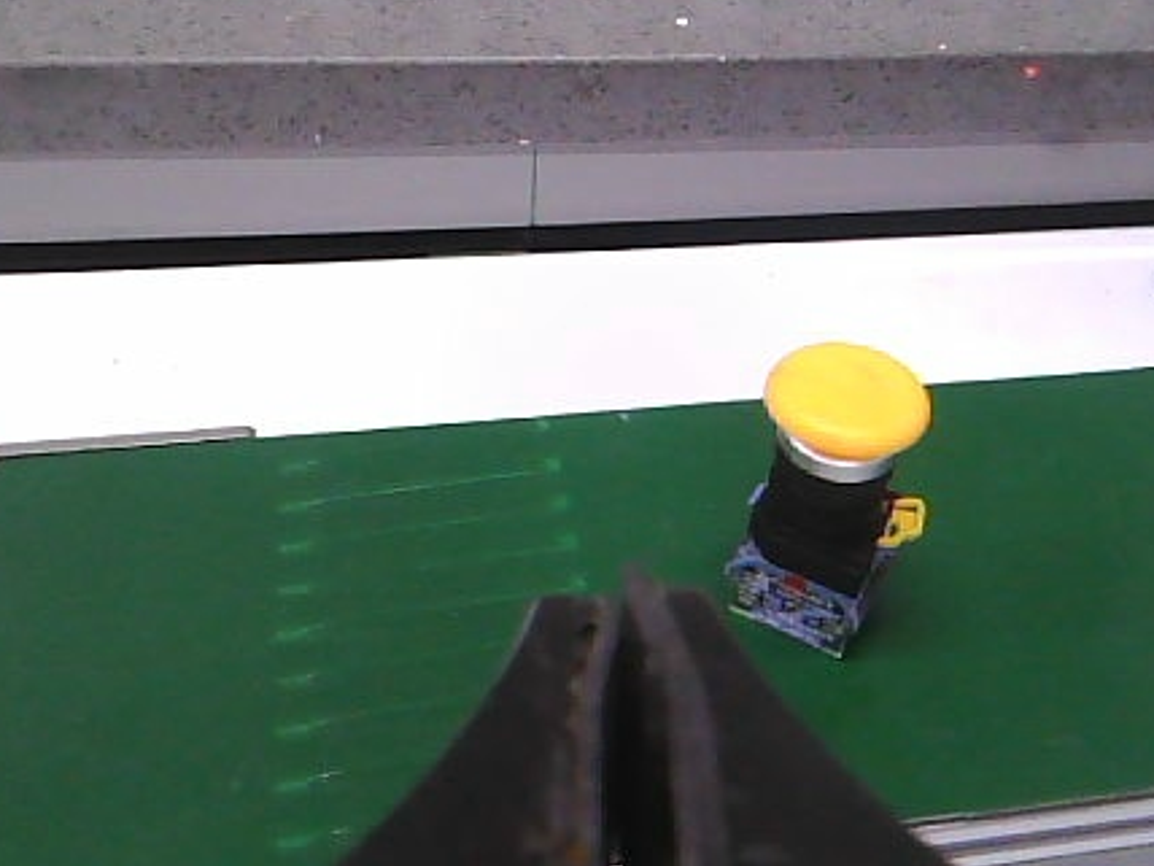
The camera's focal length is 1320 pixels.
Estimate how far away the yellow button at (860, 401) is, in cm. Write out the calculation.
Actual size ≈ 3.8 cm
Edge pixels: (767, 401), (928, 401)
Size in pixels = 928 − 767 = 161 px
Depth = focal length × actual size ÷ size in pixels = 1320 × 3.8 ÷ 161 = 31.2 cm
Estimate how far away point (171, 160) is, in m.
0.537
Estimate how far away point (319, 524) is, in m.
0.363
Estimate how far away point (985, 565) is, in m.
0.364
